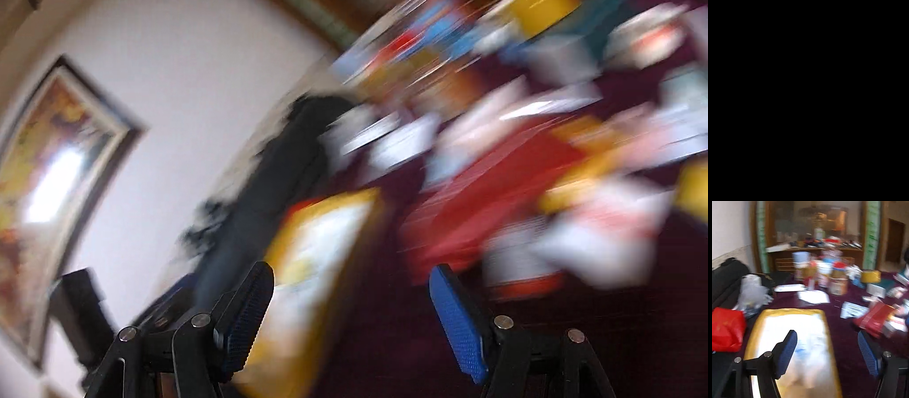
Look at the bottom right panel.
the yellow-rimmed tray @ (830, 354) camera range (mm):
210
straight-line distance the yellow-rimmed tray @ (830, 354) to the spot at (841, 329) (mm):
126
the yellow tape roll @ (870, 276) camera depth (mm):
465
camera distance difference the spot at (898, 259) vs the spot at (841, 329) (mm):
3176
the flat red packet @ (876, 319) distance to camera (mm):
265
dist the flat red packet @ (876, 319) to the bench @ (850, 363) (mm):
137
